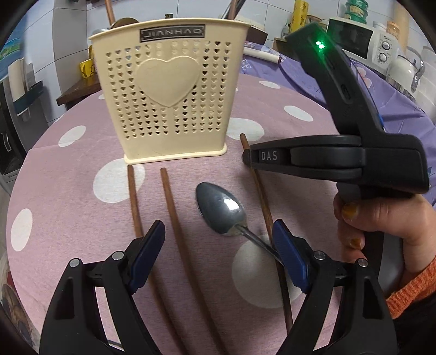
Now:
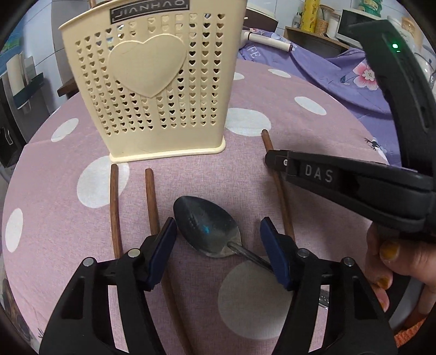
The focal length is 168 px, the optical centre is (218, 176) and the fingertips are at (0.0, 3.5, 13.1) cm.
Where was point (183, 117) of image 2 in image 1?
[194, 124]
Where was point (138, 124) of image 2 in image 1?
[155, 130]
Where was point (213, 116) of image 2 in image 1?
[218, 123]
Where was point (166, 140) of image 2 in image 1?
[177, 144]
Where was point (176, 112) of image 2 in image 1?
[188, 120]
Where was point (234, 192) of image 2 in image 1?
[237, 185]
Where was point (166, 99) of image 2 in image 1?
[181, 109]
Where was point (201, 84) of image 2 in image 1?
[210, 97]
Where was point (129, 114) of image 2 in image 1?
[148, 120]
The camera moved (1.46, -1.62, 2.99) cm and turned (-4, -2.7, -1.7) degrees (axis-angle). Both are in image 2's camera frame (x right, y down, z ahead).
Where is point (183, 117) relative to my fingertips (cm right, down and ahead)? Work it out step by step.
In image 1: (194, 124)
Lens distortion: small
Corrected for the turn = (194, 124) rotated by (4, 2.7, 1.7) degrees = (203, 111)
Parallax in x = 203 - 183 = 20 px
Pixels from centre = 203 - 218 = -15 px
Depth = (focal length × move right - pixels from centre × move ahead) / parallax = (168 × 1.46 - (-15) × 2.99) / 20 = (245.28 - (-44.85)) / 20 = 290.13 / 20 = 14.5 cm
Right of the camera ≈ -3.2 cm
Down from the camera ≈ -5.4 cm
From the fingertips = (right, down, depth) - fingertips = (-3.2, -5.4, 14.5) - (0.0, 3.5, 13.1) = (-3.2, -8.9, 1.4) cm
Would the fingertips close on that exact spot? no
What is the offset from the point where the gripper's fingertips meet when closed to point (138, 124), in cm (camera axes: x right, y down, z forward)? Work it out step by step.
In image 1: (155, 130)
Lens distortion: too large to triangulate
Depth by eye ≈ 13.5 cm
Right of the camera ≈ -7.2 cm
Down from the camera ≈ -4.7 cm
From the fingertips = (right, down, depth) - fingertips = (-7.2, -4.7, 13.5) - (0.0, 3.5, 13.1) = (-7.2, -8.2, 0.4) cm
Would the fingertips close on that exact spot? no
